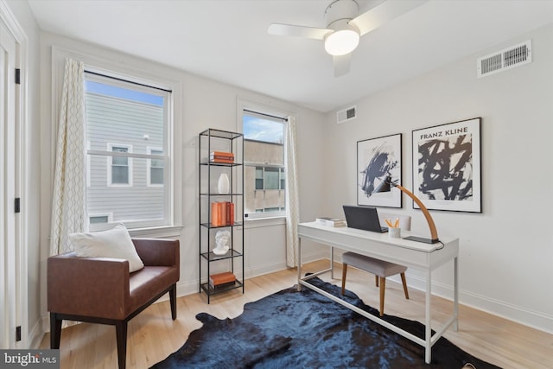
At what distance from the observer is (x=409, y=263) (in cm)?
173

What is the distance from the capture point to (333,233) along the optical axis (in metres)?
2.29

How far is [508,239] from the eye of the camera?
2199mm

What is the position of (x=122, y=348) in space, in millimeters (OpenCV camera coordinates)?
(-1027, 1093, 1536)

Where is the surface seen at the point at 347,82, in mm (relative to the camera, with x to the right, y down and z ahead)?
(921, -1317, 2980)

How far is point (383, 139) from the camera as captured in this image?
3180 millimetres

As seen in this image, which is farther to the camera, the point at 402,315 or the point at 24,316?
the point at 402,315

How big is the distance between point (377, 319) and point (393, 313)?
1.52 ft

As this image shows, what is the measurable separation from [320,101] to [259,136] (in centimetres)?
110

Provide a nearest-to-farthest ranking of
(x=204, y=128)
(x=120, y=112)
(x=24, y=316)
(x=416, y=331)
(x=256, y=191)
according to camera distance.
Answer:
(x=24, y=316), (x=416, y=331), (x=120, y=112), (x=204, y=128), (x=256, y=191)

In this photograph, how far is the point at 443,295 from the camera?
8.52 feet

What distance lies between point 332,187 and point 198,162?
225 centimetres

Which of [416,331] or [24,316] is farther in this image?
[416,331]

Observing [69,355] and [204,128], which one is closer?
[69,355]

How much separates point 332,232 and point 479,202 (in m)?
1.54

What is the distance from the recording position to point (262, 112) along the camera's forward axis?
3.44 meters

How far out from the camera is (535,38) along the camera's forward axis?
2041mm

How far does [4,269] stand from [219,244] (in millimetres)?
1663

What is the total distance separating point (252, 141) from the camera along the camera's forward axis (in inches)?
133

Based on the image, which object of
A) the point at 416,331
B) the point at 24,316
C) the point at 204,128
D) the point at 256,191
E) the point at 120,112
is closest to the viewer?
the point at 24,316

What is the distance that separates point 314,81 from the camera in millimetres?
2943

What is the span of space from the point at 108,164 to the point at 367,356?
9.42 ft

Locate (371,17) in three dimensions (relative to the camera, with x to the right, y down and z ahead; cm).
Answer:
(62, -109, 151)
